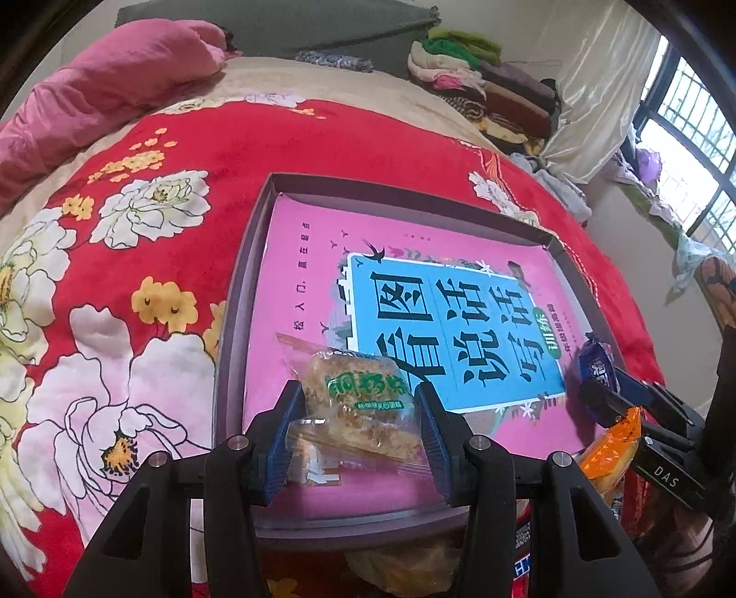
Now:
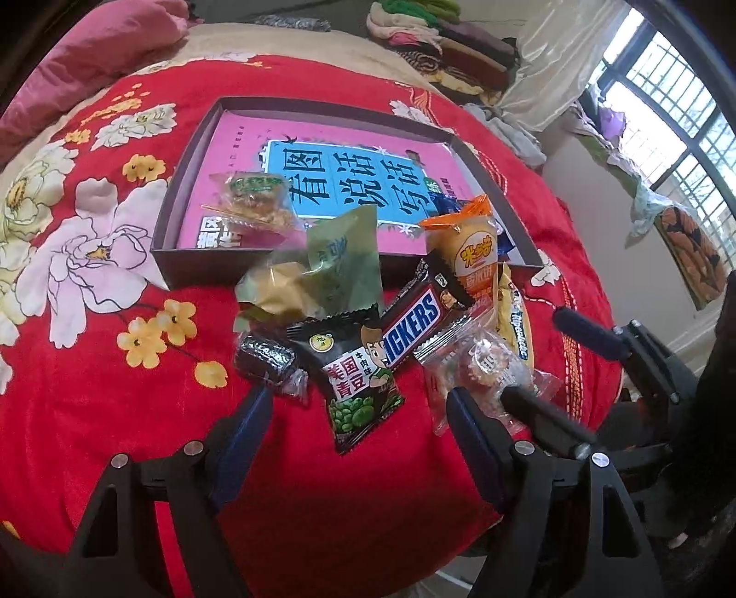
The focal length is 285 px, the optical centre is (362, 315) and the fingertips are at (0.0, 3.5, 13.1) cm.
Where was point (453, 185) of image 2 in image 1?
[560, 313]
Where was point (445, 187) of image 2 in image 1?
[553, 320]
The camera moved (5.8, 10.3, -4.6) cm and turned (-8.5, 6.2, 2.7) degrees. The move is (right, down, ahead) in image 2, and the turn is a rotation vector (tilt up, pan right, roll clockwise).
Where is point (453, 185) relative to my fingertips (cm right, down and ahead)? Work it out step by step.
Same point in image 1: (560, 313)
Lens distortion: too large to triangulate
Depth ≈ 28.5 cm
Right of the camera ≈ 10.3 cm
Down from the camera ≈ -14.6 cm
Offset = (right, down, depth) − fingertips = (10.3, -14.6, 28.5) − (0.0, 3.5, 13.1) = (10.3, -18.1, 15.4) cm
Would the fingertips close on that exact spot? no
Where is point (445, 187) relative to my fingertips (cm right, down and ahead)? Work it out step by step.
Same point in image 1: (553, 320)
Lens distortion: too large to triangulate
Depth ≈ 27.7 cm
Right of the camera ≈ 9.0 cm
Down from the camera ≈ -13.8 cm
Offset = (right, down, depth) − fingertips = (9.0, -13.8, 27.7) − (0.0, 3.5, 13.1) = (9.0, -17.3, 14.6) cm
Would the fingertips close on that exact spot? no
